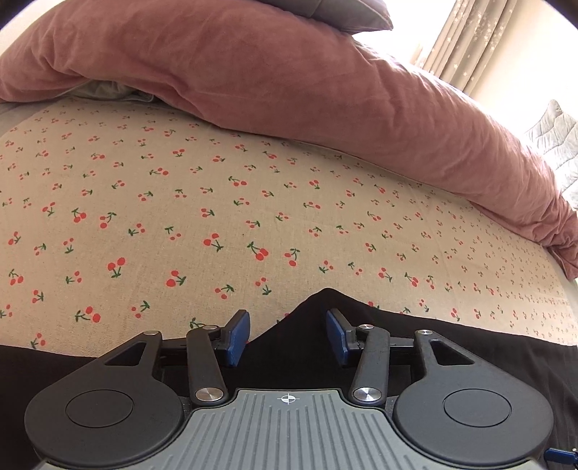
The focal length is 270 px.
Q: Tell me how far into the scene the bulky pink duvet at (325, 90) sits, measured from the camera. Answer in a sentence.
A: Looking through the camera, the bulky pink duvet at (325, 90) is about 10.5 inches away.
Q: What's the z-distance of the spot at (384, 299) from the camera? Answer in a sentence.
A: The spot at (384, 299) appears at a camera distance of 8.6 inches.
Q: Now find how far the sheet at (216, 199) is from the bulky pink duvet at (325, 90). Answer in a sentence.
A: The Euclidean distance from the bulky pink duvet at (325, 90) to the sheet at (216, 199) measures 6.9 inches.
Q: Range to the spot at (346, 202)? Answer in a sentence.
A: The distance from the camera to the spot at (346, 202) is 11.5 inches.
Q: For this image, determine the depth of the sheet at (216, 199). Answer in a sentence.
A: Along the camera's viewing axis, the sheet at (216, 199) is 9.0 inches out.
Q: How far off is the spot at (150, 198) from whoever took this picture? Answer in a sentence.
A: The spot at (150, 198) lies at roughly 8.0 inches from the camera.
